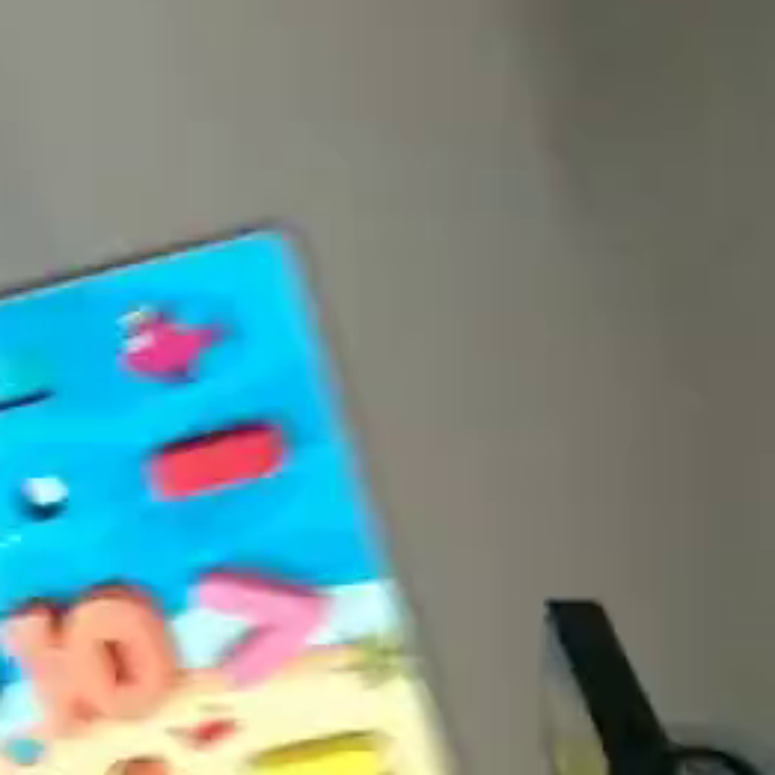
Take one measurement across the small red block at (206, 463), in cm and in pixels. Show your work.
Actual size ≈ 3.6 cm
Edge pixels: (153, 478), (282, 443)
Apparent size = sqrt((282 - 153)^2 + (478 - 443)^2) = 134 px
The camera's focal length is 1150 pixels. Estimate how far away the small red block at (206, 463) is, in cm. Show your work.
Distance from the camera = focal length * actual size / apparent size = 1150 * 3.6 / 134 = 30.9 cm
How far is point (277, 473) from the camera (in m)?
0.303
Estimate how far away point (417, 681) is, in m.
0.316
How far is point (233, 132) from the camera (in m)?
0.290
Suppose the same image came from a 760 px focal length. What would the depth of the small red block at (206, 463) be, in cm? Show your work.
Distance from the camera = focal length * actual size / apparent size = 760 * 3.6 / 134 = 20.4 cm
